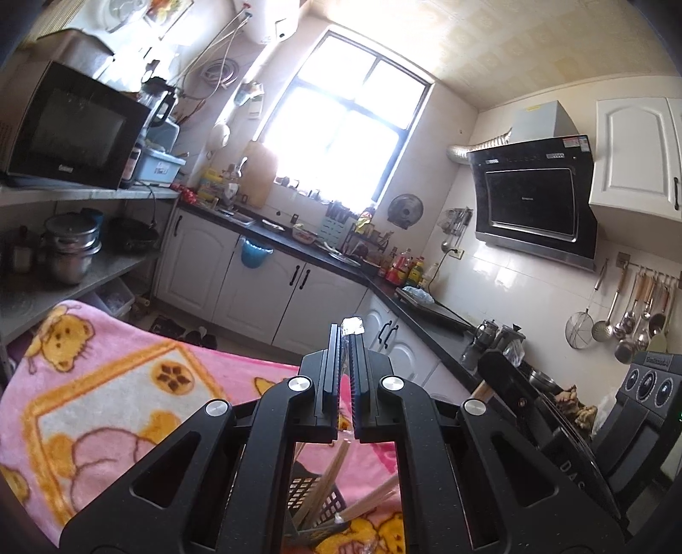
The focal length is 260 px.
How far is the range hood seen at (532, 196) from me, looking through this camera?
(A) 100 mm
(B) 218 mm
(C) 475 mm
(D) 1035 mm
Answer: D
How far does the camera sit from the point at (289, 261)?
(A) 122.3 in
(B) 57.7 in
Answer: B
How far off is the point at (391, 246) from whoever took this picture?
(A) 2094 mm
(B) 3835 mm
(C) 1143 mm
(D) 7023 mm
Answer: A
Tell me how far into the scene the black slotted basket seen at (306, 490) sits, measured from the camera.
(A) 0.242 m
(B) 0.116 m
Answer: A
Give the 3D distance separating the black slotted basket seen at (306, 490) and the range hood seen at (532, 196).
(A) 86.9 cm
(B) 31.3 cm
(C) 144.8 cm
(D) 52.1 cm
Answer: C
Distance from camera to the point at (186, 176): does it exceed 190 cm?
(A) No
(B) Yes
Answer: A
